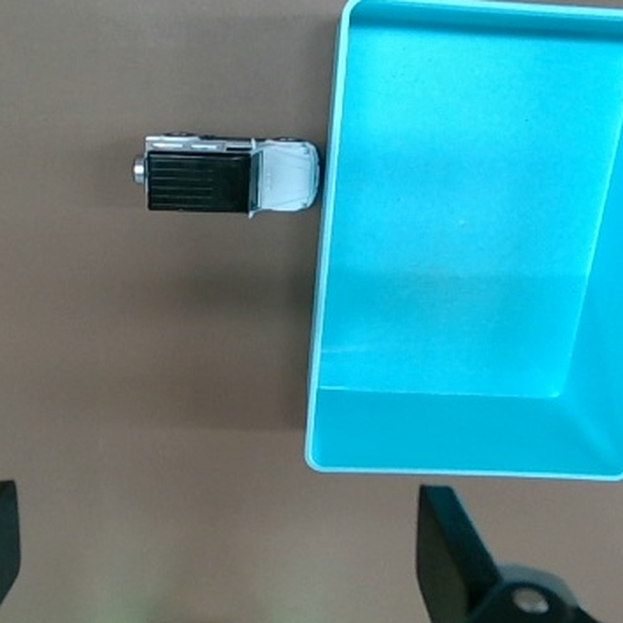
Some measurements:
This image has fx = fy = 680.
The separation between the fingertips and the turquoise bin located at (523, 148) measures 429 mm.
